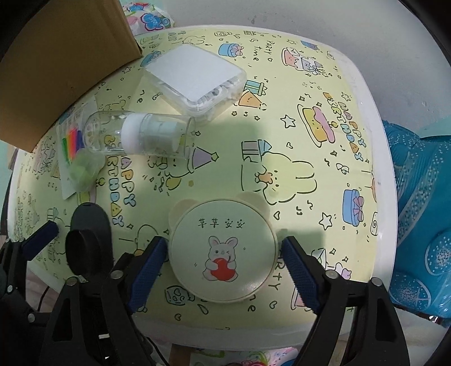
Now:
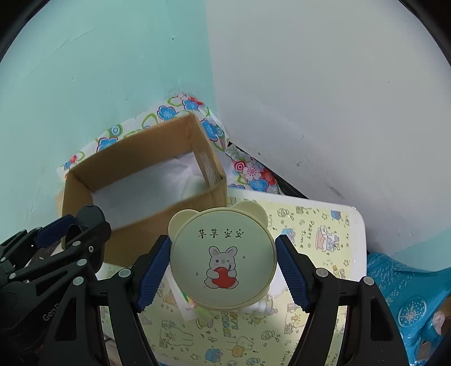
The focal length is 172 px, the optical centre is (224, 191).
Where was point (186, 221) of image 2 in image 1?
moved
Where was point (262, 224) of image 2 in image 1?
moved
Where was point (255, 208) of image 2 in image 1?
moved
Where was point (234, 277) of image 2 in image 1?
moved
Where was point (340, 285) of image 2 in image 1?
on the gripper
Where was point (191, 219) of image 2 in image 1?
moved
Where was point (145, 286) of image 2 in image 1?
on the gripper
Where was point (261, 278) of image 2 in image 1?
moved
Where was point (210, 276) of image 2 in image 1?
moved
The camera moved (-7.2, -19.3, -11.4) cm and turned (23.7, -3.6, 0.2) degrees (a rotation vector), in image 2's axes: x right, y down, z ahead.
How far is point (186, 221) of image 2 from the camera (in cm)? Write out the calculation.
Match in image 1: it moved, so can't triangulate
Estimated depth ≈ 11.4 cm
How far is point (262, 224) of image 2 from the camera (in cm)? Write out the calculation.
Match in image 1: it moved, so can't triangulate
Estimated depth ≈ 11.1 cm
